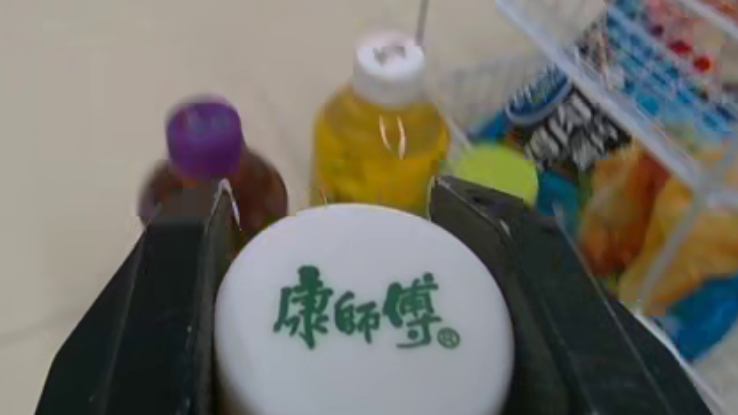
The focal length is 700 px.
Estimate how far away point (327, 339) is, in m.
0.069
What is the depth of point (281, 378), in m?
0.067
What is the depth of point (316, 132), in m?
0.320
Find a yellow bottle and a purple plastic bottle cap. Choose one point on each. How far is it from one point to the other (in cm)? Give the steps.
Yellow bottle: at (380, 132), depth ≈ 30.0 cm
Purple plastic bottle cap: at (203, 126), depth ≈ 26.3 cm
Gap in the image plane ≈ 7.3 cm
Depth gap = 30.0 - 26.3 = 3.7 cm
Total distance = √(gap in the image plane² + depth gap²) = √(7.3² + 3.7²) = 8.2 cm
